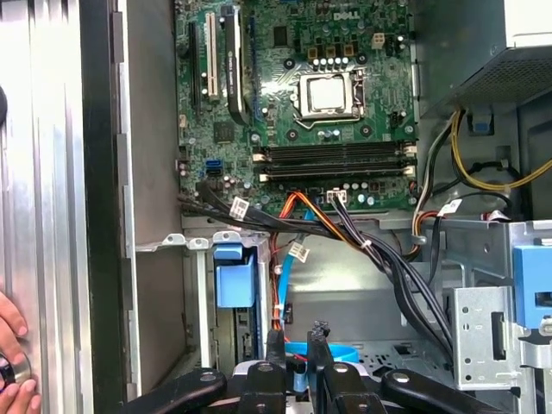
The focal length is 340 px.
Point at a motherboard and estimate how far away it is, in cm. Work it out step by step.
Position in the image: (296, 99)
Endpoints: (179, 107), (412, 104)
Size in pixels = sqrt((412 - 179)^2 + (107 - 104)^2) = 233 px
True size ≈ 24.4 cm
Depth = focal length * true size / size in pixels = 340 * 24.4 / 233 = 35.6 cm
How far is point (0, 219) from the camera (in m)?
0.389
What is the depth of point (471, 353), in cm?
20.1
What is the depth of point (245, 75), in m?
0.296
